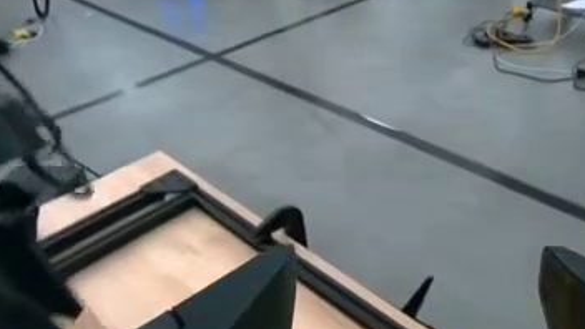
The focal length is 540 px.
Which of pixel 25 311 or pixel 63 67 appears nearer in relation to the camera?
pixel 25 311

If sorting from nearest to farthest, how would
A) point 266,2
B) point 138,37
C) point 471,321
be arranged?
point 471,321 < point 138,37 < point 266,2

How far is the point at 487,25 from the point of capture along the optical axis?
3.620 m

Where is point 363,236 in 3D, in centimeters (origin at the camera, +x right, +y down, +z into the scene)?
(26.8, 27.0, 199.7)

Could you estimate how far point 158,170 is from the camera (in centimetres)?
90.0

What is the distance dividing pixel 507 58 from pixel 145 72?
2.248 meters

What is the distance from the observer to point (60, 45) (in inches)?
157.19

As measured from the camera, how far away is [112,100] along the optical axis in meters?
3.216

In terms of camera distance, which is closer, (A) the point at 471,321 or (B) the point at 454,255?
(A) the point at 471,321

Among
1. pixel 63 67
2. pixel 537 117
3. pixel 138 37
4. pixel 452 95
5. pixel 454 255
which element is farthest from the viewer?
pixel 138 37

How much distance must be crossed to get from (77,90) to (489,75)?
7.904ft

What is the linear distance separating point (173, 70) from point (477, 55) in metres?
1.898

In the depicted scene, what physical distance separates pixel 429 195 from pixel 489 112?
0.798 metres

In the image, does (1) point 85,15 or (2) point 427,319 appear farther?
(1) point 85,15

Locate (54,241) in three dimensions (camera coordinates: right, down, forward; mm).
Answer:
(-307, 102, 749)

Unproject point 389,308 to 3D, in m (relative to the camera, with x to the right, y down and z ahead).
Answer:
(0.110, 0.162, 0.595)

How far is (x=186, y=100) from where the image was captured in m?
3.122

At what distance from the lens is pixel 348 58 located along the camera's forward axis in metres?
3.407

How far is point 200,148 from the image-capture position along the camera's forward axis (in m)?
2.669

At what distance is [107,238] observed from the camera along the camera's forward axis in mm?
752

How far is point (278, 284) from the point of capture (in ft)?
0.300

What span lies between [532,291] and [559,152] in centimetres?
91.3

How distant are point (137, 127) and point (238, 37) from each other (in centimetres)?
124.0
